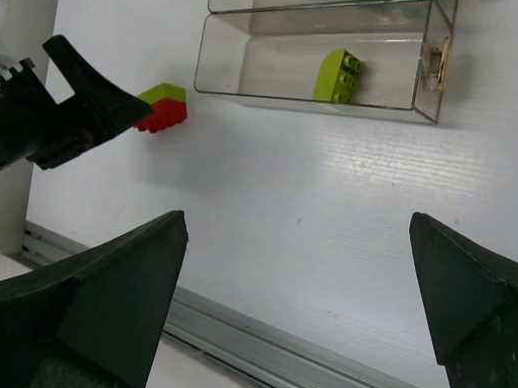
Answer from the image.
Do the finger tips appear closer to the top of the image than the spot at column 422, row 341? Yes.
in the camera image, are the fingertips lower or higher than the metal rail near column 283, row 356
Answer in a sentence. The fingertips are higher in the camera image.
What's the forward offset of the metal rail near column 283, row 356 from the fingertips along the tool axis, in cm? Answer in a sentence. Along where the gripper points, the separation between its tips and the metal rail near column 283, row 356 is 2.7 centimetres.
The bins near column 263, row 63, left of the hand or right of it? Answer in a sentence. To line up with the bins near column 263, row 63, the gripper must shift left.
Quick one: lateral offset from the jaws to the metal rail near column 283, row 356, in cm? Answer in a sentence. Laterally, the metal rail near column 283, row 356 lies away from the gripper tips by 2.2 centimetres left.
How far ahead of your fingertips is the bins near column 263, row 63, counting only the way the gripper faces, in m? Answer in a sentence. Measured along the approach axis, the fingertips are short of the bins near column 263, row 63 by 0.276 metres.
